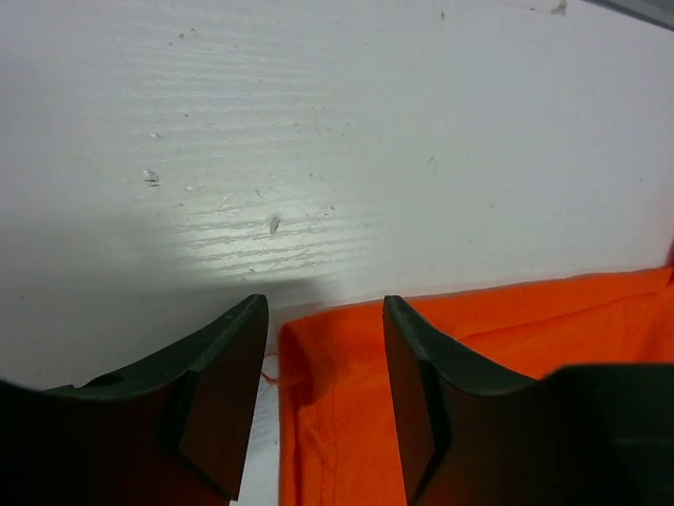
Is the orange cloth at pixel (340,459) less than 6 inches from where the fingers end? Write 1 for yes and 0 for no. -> 1
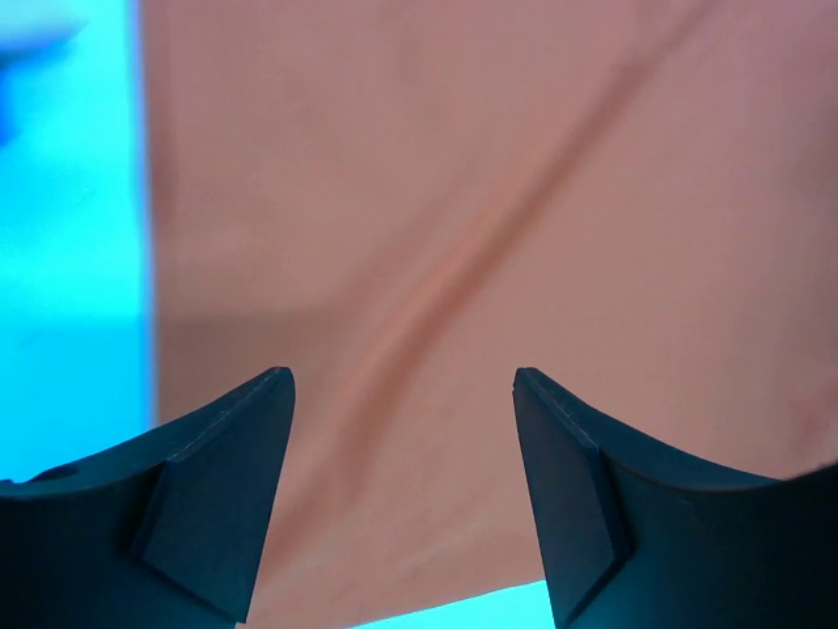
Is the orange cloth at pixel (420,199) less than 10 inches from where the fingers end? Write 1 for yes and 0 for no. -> 1
